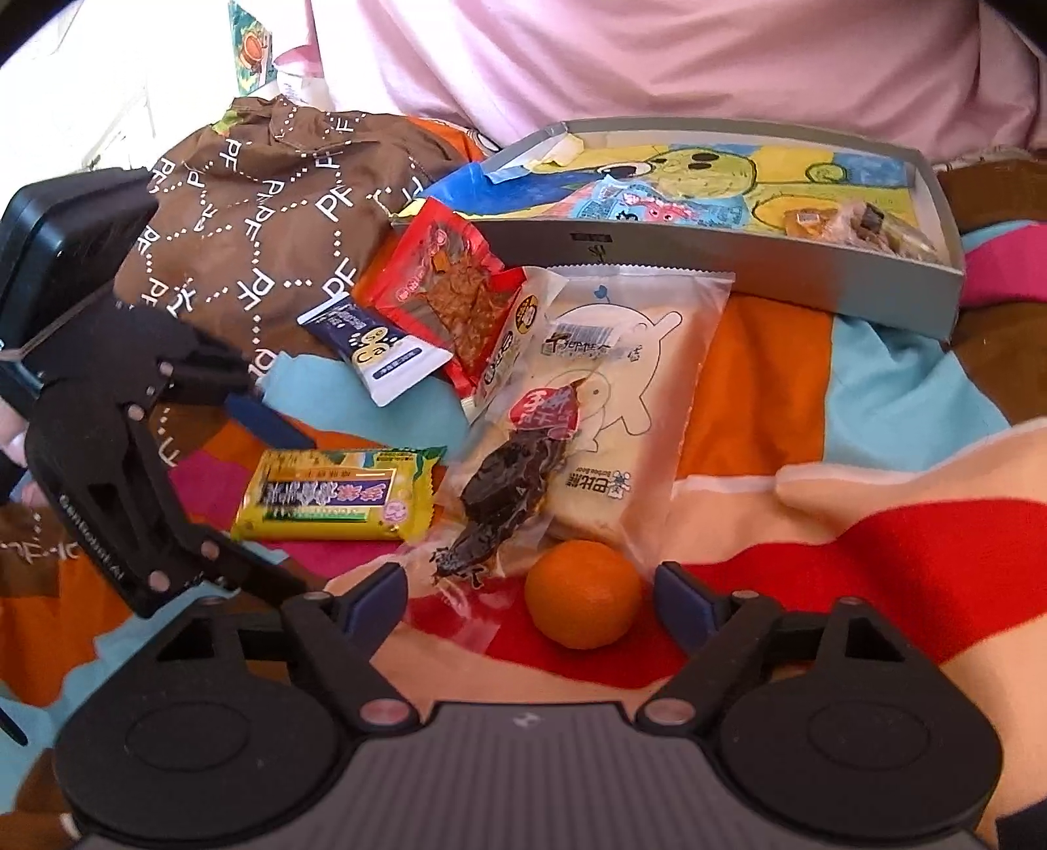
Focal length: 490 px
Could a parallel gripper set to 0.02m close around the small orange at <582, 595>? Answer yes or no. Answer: no
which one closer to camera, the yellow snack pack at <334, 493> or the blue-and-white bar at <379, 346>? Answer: Closer: the yellow snack pack
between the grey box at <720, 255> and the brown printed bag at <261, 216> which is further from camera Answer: The brown printed bag, by depth.
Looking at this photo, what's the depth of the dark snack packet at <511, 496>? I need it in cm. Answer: 17.5cm or so.
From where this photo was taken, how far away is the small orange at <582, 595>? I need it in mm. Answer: That's 137mm.
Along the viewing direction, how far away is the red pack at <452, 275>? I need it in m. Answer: 0.256m or so.
